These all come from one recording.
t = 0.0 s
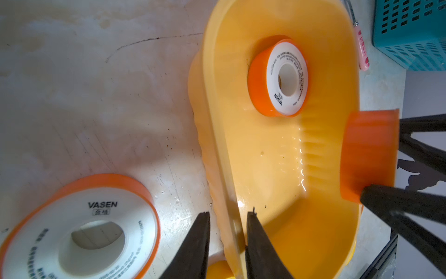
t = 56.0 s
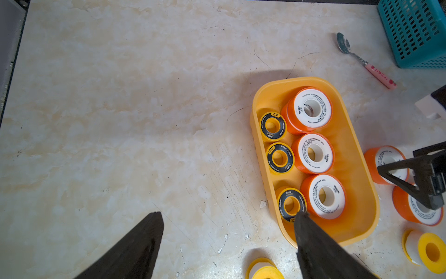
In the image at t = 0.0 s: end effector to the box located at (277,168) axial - 0.089 m
